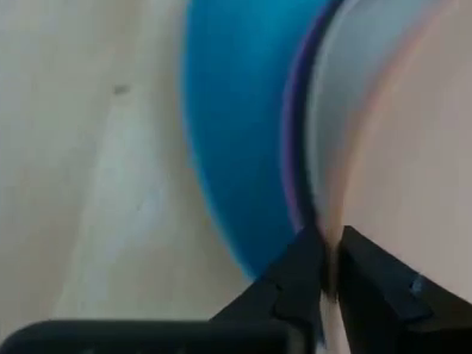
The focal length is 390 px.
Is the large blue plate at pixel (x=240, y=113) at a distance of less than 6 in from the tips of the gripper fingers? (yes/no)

Yes.

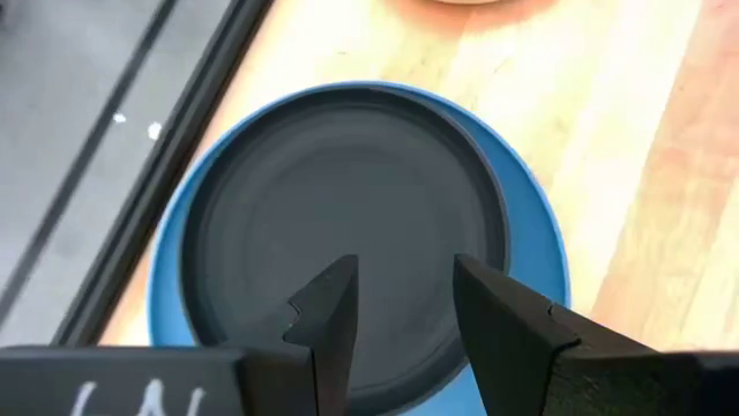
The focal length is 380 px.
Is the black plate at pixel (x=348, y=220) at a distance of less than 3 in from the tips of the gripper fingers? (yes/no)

No.

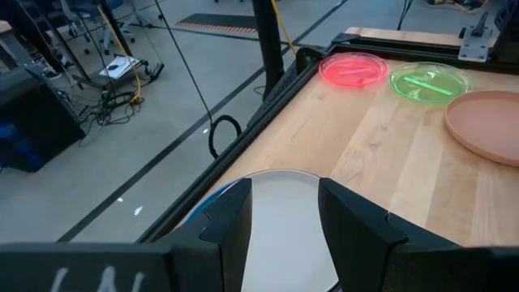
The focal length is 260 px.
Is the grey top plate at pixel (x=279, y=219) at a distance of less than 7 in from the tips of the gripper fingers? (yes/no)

No.

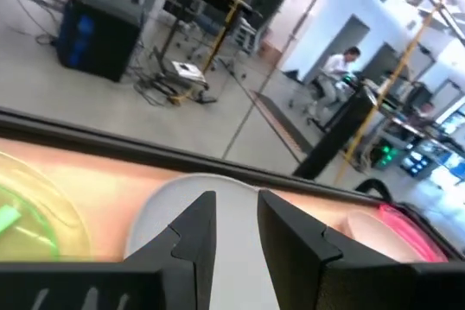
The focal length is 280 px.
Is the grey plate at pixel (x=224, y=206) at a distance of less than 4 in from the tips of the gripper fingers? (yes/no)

No.

